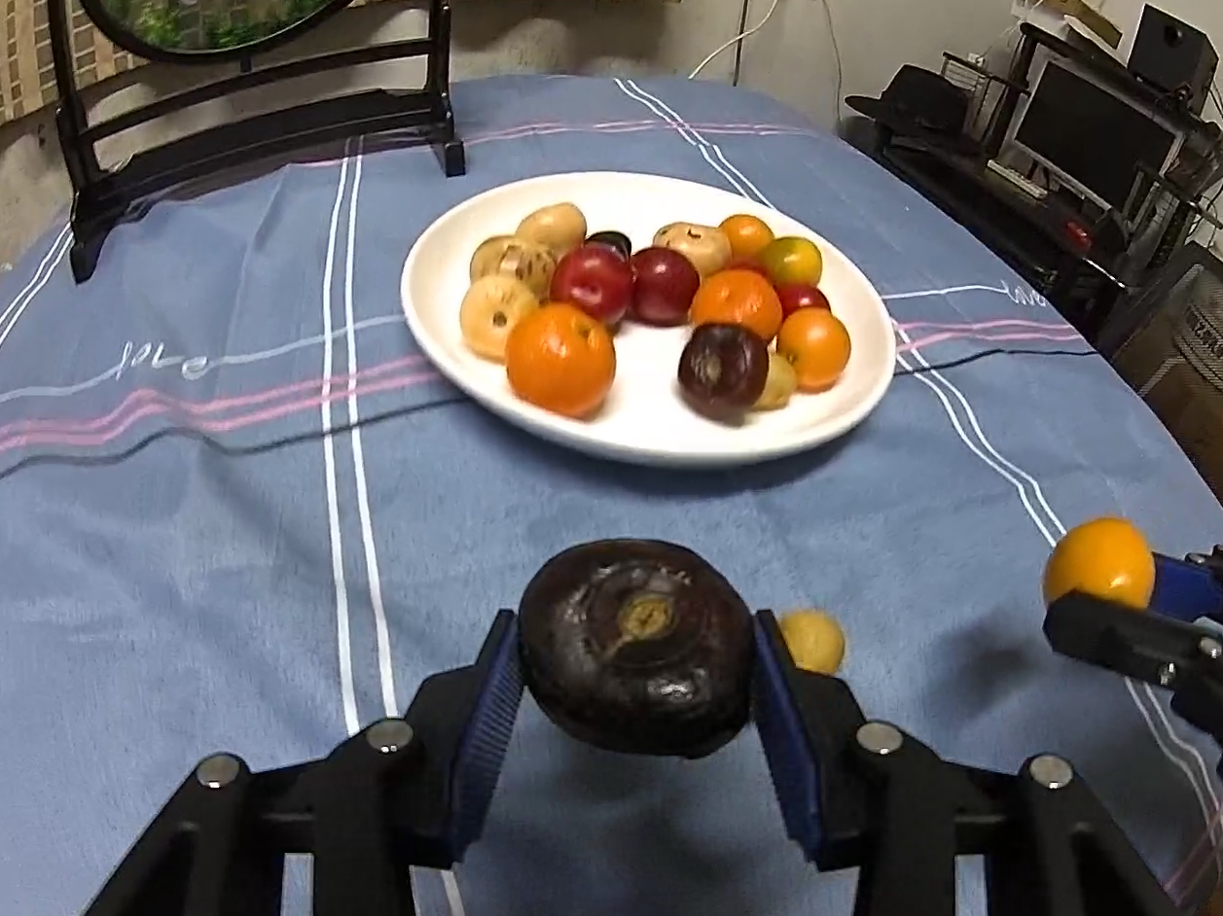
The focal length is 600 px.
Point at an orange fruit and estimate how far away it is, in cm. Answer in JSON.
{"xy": [559, 355], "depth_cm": 22.8}
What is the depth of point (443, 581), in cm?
20.6
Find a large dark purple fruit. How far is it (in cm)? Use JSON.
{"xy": [634, 636], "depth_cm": 10.3}
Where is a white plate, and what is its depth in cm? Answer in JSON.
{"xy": [629, 210], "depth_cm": 36.7}
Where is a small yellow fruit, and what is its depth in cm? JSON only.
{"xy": [1105, 557], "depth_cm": 12.4}
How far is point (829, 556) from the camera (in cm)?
22.9
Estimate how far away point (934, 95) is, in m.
0.97
